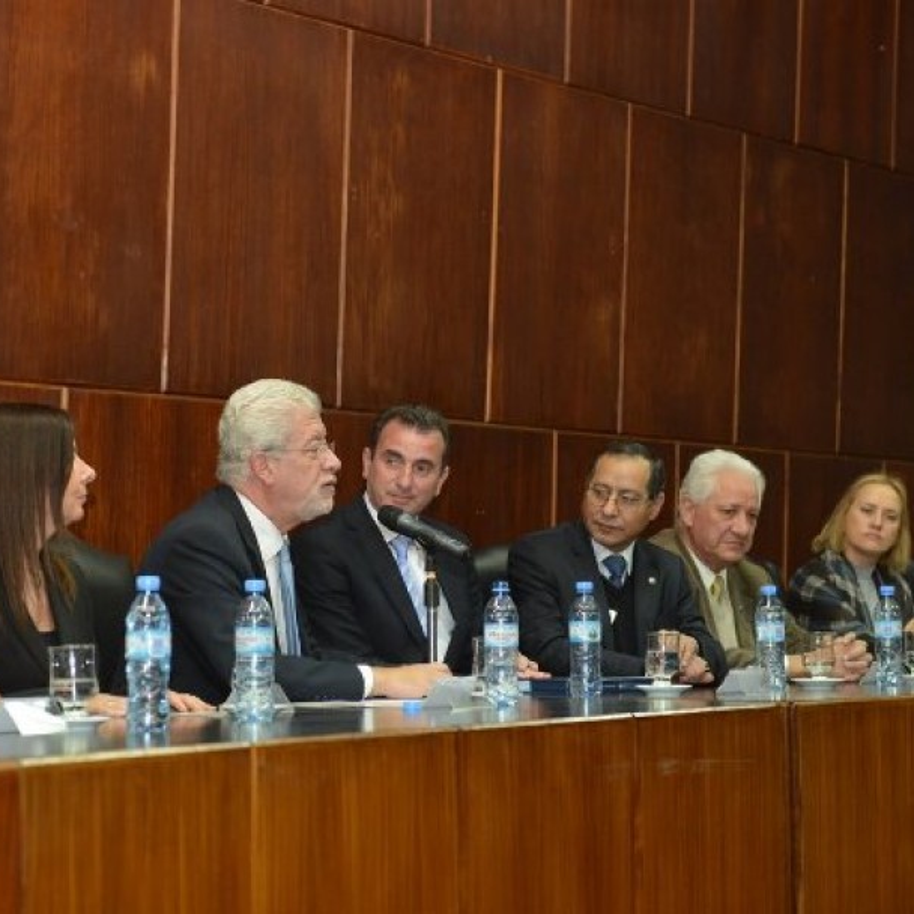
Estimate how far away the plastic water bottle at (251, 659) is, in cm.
333.4
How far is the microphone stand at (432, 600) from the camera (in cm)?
408.2
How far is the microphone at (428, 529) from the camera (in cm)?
408.2
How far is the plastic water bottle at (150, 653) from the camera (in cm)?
310.9
